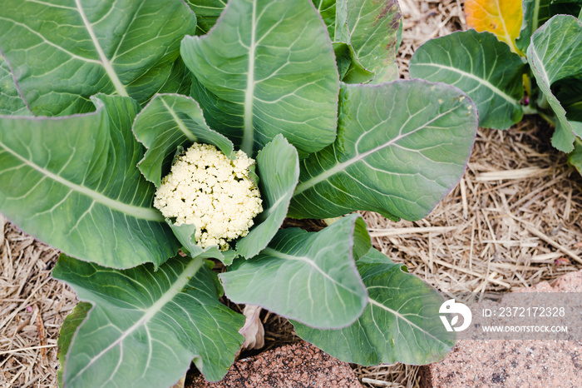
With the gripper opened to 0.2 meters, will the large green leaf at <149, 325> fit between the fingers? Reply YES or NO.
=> YES
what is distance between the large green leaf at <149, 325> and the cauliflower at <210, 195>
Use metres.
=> ~0.162 meters
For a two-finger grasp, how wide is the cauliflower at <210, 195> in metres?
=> ~0.115 meters
